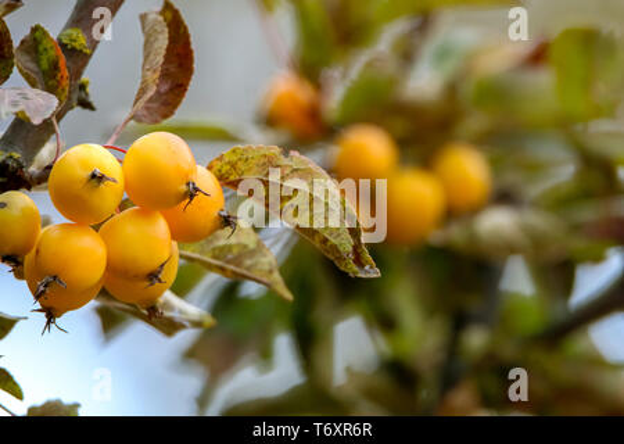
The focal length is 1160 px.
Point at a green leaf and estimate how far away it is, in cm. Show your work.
Location: (301, 194)
Edges: (233, 147), (379, 272)
Size in the image = √((379 − 233)² + (272 − 147)²) = 192 px
Physical size ≈ 4.0 cm
Depth = focal length × physical size ÷ size in the image = 1160 × 4.0 ÷ 192 = 24.2 cm
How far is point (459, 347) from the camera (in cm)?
40.8
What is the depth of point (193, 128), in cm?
42.2
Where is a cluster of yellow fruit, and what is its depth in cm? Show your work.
Location: (415, 183)
Edges: (337, 154), (484, 203)
Size in the image = √((484 − 337)² + (203 − 154)²) = 155 px
Physical size ≈ 5.5 cm
Depth = focal length × physical size ÷ size in the image = 1160 × 5.5 ÷ 155 = 41.2 cm
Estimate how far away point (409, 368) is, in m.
0.410
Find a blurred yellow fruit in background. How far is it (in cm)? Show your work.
Location: (413, 206)
Edges: (405, 244), (420, 169)
Size in the image = √((420 − 405)² + (244 − 169)²) = 76 px
Physical size ≈ 2.7 cm
Depth = focal length × physical size ÷ size in the image = 1160 × 2.7 ÷ 76 = 41.2 cm
